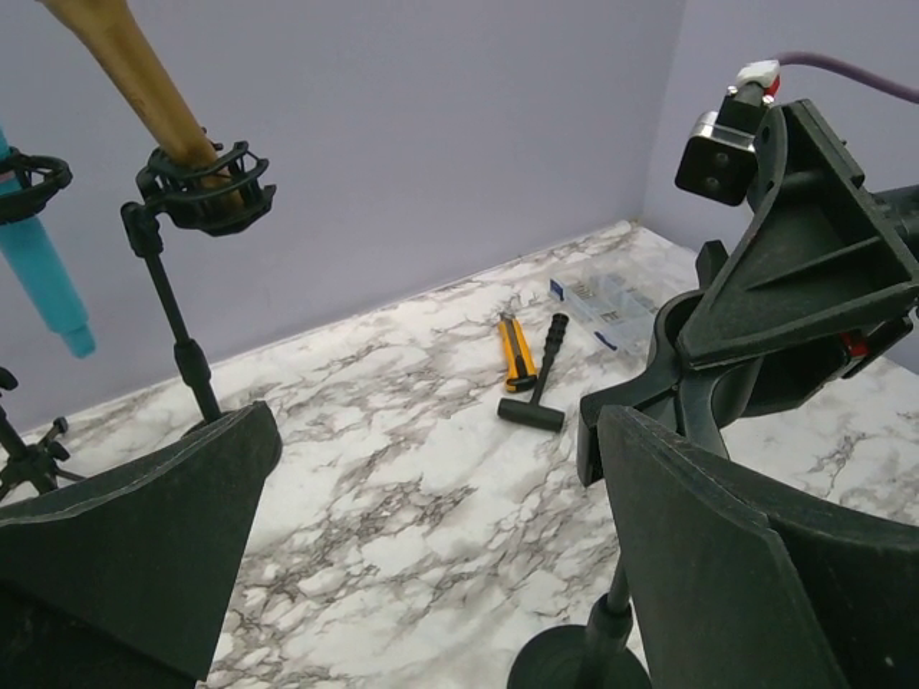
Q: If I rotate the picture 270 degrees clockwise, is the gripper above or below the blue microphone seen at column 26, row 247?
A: above
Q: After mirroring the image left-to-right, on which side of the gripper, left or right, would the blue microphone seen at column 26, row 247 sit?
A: right
